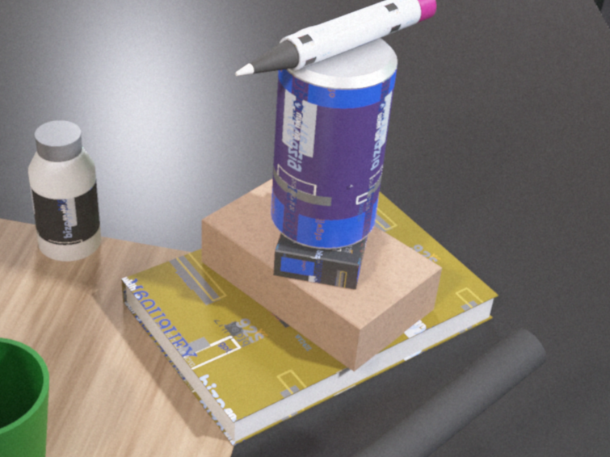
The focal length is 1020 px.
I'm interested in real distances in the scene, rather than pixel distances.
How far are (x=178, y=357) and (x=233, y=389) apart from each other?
5.1 cm

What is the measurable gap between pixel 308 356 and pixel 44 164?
21.8 centimetres

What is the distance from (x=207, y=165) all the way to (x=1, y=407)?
0.995 feet

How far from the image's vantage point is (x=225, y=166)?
818 millimetres

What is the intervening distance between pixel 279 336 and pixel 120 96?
33.6 cm

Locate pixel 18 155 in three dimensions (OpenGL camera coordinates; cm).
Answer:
(-22.9, 5.8, -81.2)

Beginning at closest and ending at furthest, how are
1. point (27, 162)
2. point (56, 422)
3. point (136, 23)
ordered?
1. point (56, 422)
2. point (27, 162)
3. point (136, 23)

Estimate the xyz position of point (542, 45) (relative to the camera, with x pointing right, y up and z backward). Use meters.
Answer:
(0.234, 0.180, -1.005)

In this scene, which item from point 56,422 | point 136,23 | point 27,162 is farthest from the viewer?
point 136,23

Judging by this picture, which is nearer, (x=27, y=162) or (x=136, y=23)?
(x=27, y=162)

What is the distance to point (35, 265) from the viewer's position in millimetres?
714

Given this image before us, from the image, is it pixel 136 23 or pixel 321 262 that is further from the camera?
pixel 136 23

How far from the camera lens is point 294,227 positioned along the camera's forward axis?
61.2cm

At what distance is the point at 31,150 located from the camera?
2.684 ft

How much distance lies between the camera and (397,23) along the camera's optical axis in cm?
57.3

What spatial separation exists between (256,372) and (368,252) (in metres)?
0.11

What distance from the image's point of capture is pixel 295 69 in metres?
0.54

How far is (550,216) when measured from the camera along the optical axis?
0.80 m

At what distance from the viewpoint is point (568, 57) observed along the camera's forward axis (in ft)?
3.25

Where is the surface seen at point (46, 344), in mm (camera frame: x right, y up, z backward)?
(-167, -75, -658)

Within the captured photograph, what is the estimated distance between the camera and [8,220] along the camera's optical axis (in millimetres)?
749

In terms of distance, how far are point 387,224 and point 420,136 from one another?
0.15 metres
